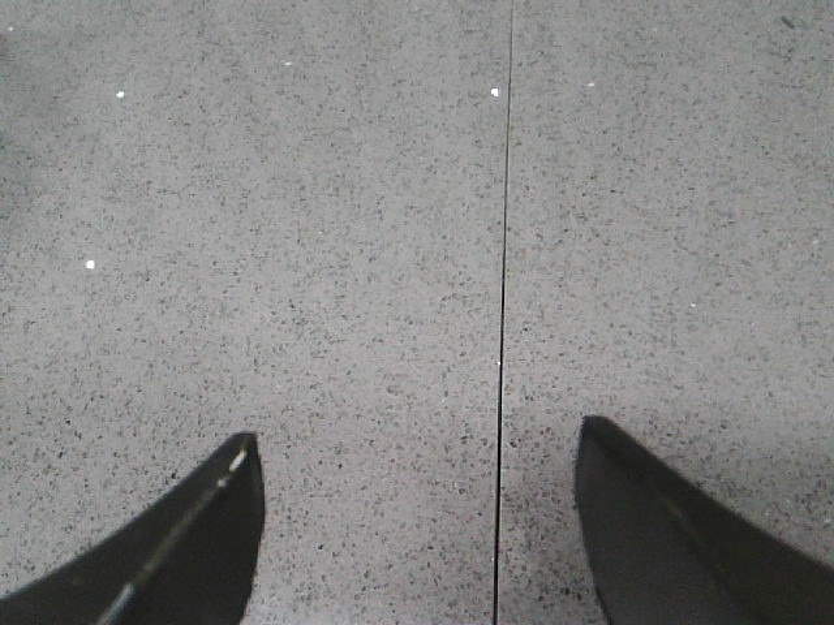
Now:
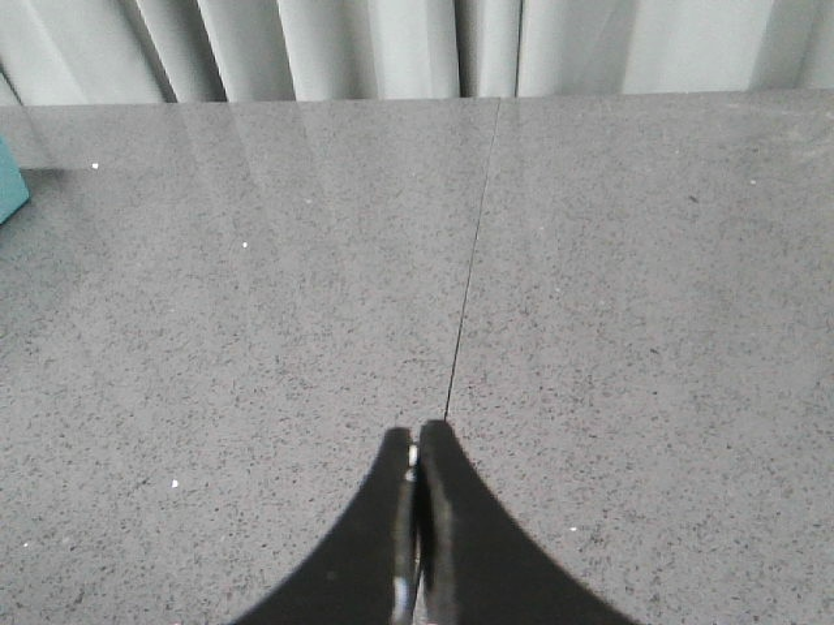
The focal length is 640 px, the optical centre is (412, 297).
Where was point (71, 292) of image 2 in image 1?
[25, 225]
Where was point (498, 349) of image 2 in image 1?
[554, 274]
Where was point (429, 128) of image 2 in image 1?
out of view
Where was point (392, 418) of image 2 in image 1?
[439, 378]
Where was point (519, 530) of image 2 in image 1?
on the gripper
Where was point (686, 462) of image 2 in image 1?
[790, 416]
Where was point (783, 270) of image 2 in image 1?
out of view
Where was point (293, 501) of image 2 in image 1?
[343, 492]
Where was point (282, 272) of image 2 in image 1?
[274, 178]
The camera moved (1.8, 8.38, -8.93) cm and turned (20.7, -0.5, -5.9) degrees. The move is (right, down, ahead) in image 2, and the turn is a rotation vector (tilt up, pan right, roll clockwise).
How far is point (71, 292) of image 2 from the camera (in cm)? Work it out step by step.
In image 1: (25, 225)
Lens distortion: small
Without the rotation = (25, 225) rotated by (-20.7, 0.5, 5.9) degrees = (25, 419)
Parallax in y = 419 - 292 = 127 px
Pixels from centre = 419 - 297 = 122 px
Depth = (focal length * move down - pixels from centre * move ahead) / parallax = (640 * 8.38 - 122 * (-8.93)) / 127 = (5363.2 - (-1089.46)) / 127 = 6452.66 / 127 = 50.8 cm
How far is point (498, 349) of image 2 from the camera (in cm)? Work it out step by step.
In image 1: (554, 274)
Lens distortion: small
Without the rotation = (554, 274) rotated by (-20.7, 0.5, 5.9) degrees = (558, 529)
Parallax in y = 529 - 349 = 180 px
Pixels from centre = 529 - 297 = 232 px
Depth = (focal length * move down - pixels from centre * move ahead) / parallax = (640 * 8.38 - 232 * (-8.93)) / 180 = (5363.2 - (-2071.76)) / 180 = 7434.96 / 180 = 41.3 cm
